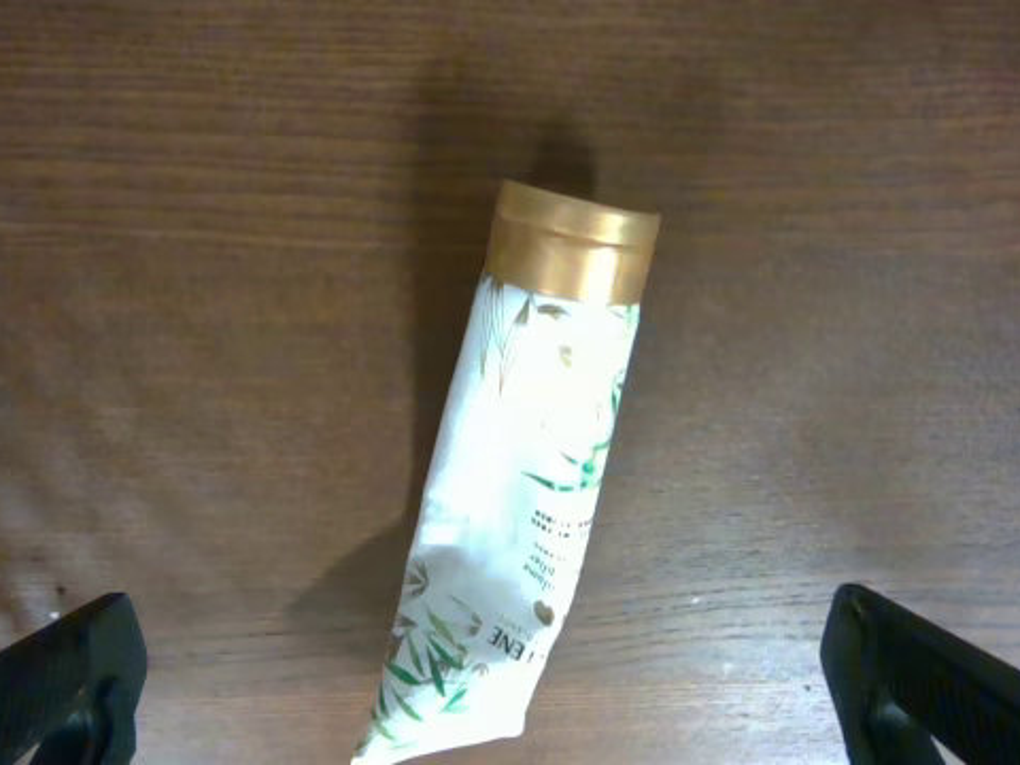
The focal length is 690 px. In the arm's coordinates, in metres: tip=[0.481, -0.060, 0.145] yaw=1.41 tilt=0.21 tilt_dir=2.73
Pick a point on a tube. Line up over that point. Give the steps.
Tube: pixel (532, 411)
Going straight down, the gripper lands at: (464, 394)
Gap right in the image: about 0.019 m
Gap up in the image: about -0.002 m
Image right, in the arm's axes = (cos(yaw), sin(yaw)) = (cos(1.41), sin(1.41)) = (0.160, 0.987)
Image up, in the arm's axes = (-sin(yaw), cos(yaw)) = (-0.987, 0.160)
Move = gap right * image right + gap up * image up = 0.019 * (0.160, 0.987) + (-0.002) * (-0.987, 0.160) = (0.005, 0.018) m
Goal = tip + move = (0.481, -0.060) + (0.005, 0.018) = (0.486, -0.042) m
Length of the move = sqrt(0.005^2 + 0.018^2) = 0.019 m
Lined up before the move (within 0.02 m)? 0.019 < 0.02, so yes
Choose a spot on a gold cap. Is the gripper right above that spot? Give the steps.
Gold cap: pixel (568, 251)
Going straight down, the gripper lands at: (464, 394)
Gap right in the image: about 0.026 m
Gap up in the image: about 0.045 m
Image right, in the arm's axes = (cos(yaw), sin(yaw)) = (cos(1.41), sin(1.41)) = (0.160, 0.987)
Image up, in the arm's axes = (-sin(yaw), cos(yaw)) = (-0.987, 0.160)
Move = gap right * image right + gap up * image up = 0.026 * (0.160, 0.987) + 0.045 * (-0.987, 0.160) = (-0.040, 0.033) m
Goal = tip + move = (0.481, -0.060) + (-0.040, 0.033) = (0.441, -0.027) m
Length of the move = sqrt((-0.040)^2 + 0.033^2) = 0.052 m
Lined up (within 0.02 m)? 0.052 >= 0.02, so no
